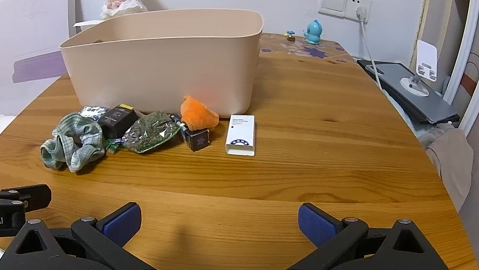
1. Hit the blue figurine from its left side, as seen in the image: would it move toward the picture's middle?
no
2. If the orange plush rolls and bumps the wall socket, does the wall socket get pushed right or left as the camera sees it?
right
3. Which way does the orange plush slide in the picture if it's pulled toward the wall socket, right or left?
right
